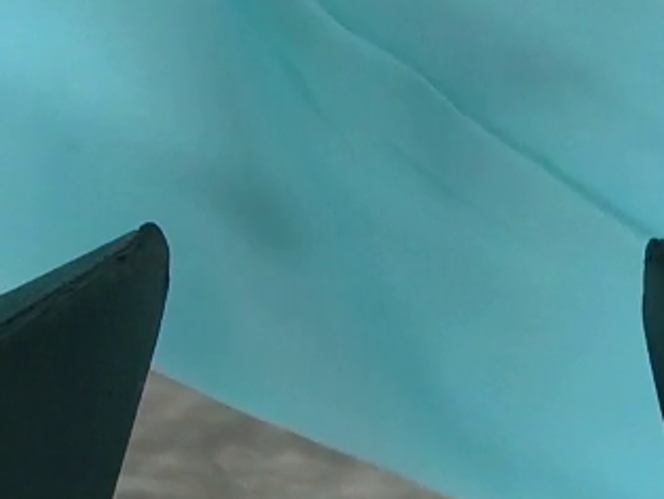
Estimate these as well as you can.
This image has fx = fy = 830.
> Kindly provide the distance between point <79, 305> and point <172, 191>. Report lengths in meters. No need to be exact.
about 0.12 meters
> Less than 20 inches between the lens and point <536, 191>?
yes
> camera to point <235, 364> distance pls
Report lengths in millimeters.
about 272 millimeters
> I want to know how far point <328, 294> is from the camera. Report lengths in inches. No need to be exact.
about 11 inches
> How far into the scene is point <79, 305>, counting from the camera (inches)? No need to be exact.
about 5 inches
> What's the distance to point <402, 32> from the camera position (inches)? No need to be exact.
about 9 inches
